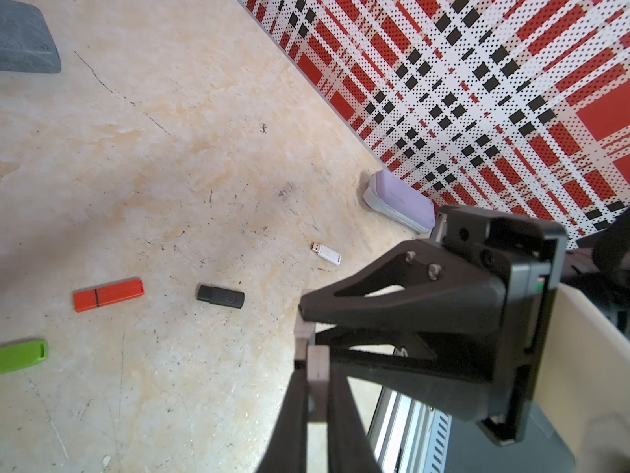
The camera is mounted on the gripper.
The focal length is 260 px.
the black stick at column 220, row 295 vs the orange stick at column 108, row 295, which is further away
black stick
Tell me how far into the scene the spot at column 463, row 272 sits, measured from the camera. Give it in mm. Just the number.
114
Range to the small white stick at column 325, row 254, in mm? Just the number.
431
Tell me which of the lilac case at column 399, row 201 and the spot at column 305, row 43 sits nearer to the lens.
lilac case at column 399, row 201
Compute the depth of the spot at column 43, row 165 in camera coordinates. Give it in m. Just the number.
0.282
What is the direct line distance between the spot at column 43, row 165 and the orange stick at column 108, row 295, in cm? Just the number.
15.1
